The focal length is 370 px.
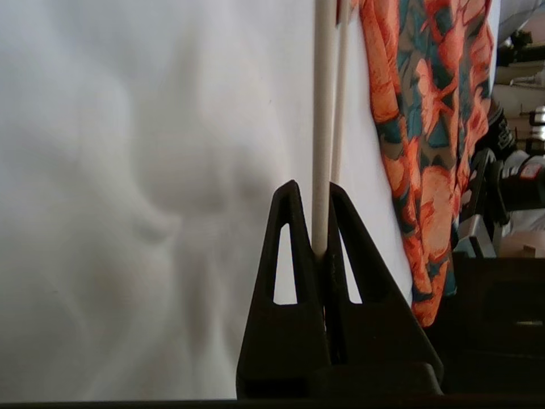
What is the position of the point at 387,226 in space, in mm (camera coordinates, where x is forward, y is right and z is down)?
(271, 84, 17)

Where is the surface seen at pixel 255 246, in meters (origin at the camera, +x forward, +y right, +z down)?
(0.132, -0.006, 0.015)

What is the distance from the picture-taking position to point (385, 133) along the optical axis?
0.244 meters

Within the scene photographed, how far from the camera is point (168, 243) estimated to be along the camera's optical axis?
99mm

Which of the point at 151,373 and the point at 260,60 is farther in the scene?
the point at 260,60

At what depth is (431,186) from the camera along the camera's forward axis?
0.342 meters

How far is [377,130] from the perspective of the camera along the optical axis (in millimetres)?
242

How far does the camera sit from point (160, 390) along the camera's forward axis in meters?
0.100

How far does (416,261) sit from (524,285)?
0.722 ft

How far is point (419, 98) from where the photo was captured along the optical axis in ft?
0.977

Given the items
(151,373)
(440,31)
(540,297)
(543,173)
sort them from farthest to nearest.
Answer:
(543,173), (540,297), (440,31), (151,373)

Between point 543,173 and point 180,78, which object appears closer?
point 180,78

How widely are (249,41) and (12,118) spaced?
0.259 feet

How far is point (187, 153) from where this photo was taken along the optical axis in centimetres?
10.3

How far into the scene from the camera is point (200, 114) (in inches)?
4.19

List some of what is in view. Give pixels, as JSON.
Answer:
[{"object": "hanger", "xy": [323, 142]}]

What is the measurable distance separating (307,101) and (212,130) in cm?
6.3

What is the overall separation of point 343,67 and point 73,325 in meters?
0.168
